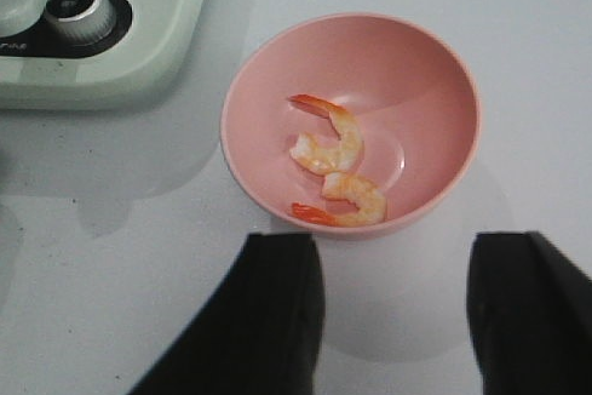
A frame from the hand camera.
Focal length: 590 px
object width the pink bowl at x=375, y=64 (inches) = 5.2
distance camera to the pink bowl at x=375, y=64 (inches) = 14.1
